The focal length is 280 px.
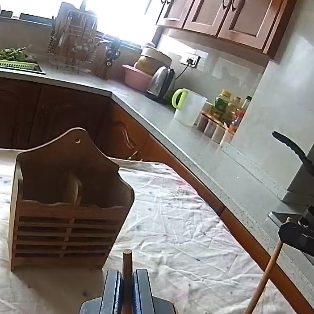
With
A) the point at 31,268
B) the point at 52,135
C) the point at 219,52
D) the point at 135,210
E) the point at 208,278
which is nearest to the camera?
the point at 31,268

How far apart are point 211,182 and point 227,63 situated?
1.046m

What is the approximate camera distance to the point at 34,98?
1.247 m

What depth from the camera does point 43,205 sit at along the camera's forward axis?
29.1 centimetres

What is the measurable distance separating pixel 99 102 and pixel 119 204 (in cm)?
114.3

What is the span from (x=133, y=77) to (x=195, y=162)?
1.114 m

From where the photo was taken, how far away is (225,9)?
47.34 inches

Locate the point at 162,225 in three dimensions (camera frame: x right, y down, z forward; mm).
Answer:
(13, 143, 564)

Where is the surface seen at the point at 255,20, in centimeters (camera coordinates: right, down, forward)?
(44.4, -61.8, 106.8)

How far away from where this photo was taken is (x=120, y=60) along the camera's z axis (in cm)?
185.1

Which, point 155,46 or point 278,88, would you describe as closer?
point 278,88

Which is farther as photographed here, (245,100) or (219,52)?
(219,52)

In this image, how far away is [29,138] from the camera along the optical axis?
4.391 ft

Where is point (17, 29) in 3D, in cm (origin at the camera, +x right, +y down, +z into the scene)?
(-83.9, -86.1, 146.9)

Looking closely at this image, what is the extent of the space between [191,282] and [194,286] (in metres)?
0.010

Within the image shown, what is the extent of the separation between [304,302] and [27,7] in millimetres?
2137

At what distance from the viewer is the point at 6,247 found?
340 mm

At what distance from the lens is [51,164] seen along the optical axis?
33.9cm

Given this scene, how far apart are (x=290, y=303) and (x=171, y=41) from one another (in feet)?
6.610

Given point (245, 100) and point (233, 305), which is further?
point (245, 100)

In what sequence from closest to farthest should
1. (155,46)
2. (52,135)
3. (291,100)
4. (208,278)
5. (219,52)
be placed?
(208,278) < (291,100) < (52,135) < (219,52) < (155,46)

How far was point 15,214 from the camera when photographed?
0.914ft

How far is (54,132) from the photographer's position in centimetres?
138.9
